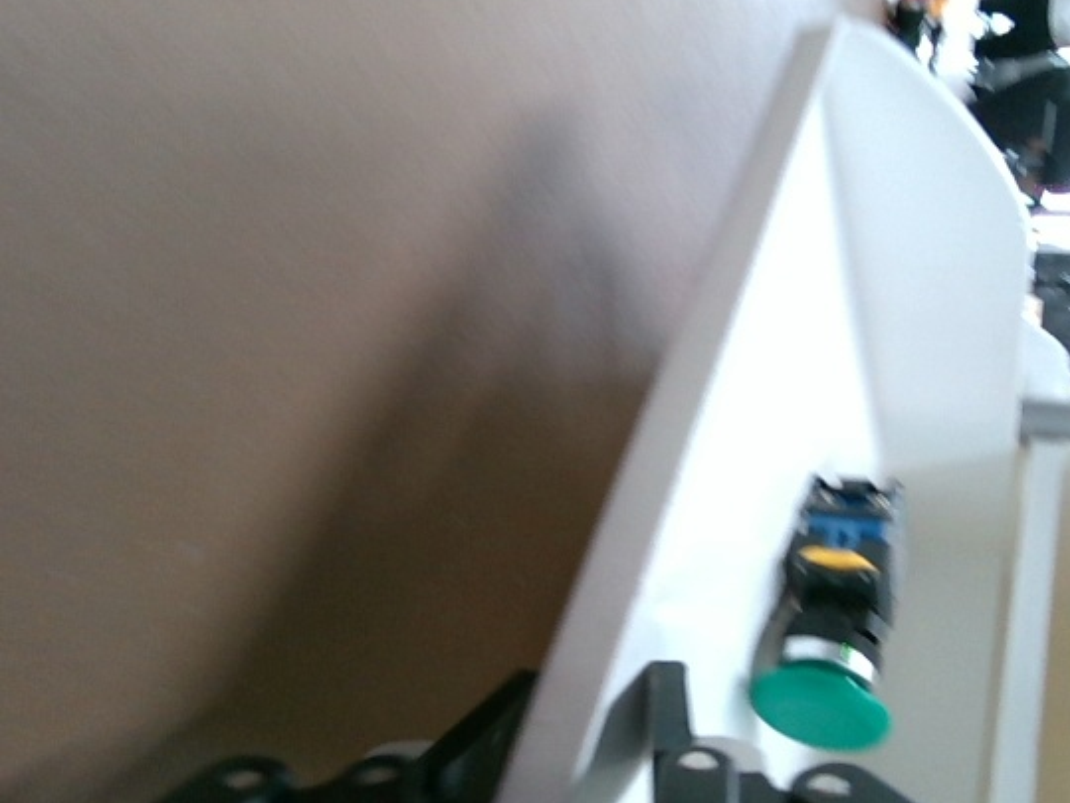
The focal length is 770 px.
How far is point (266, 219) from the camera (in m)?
0.145
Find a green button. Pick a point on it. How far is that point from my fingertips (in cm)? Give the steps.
Where the fingertips would meet: at (592, 705), depth ≈ 16.4 cm
Green button: at (813, 702), depth ≈ 21.1 cm
Forward = object depth - fingertip depth = 21.1 - 16.4 = 4.7 cm
Right of the fingertips ≈ 5.8 cm
Down from the fingertips ≈ 1.7 cm
Straight-line distance = √(forward² + right² + down²) = √(4.7² + 5.8² + 1.7²) = 7.7 cm
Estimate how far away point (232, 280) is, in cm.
14.0
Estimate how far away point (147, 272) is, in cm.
12.6
